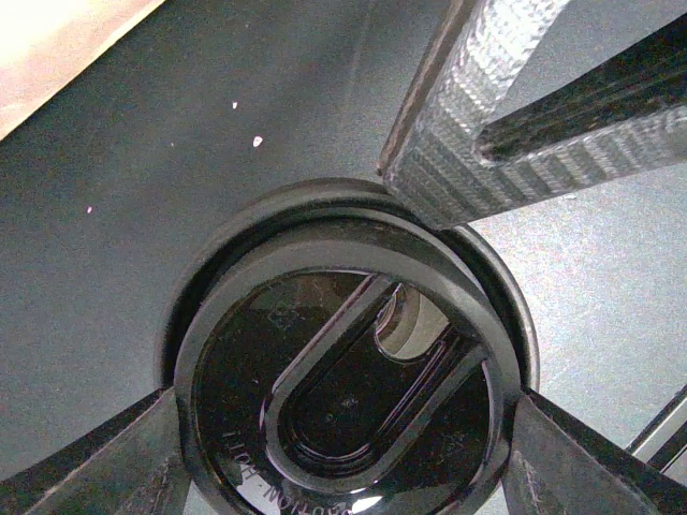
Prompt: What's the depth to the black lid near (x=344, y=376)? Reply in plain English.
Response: From the lens, the black lid near (x=344, y=376) is about 8.1 centimeters away.

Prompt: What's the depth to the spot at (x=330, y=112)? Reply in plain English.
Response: From the lens, the spot at (x=330, y=112) is about 16.6 centimeters away.

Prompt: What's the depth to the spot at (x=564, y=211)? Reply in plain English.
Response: From the lens, the spot at (x=564, y=211) is about 17.3 centimeters away.

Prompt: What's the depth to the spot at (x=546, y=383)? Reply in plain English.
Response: From the lens, the spot at (x=546, y=383) is about 18.7 centimeters away.

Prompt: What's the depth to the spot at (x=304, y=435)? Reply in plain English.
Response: From the lens, the spot at (x=304, y=435) is about 8.4 centimeters away.

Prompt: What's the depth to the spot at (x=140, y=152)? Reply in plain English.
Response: From the lens, the spot at (x=140, y=152) is about 16.8 centimeters away.

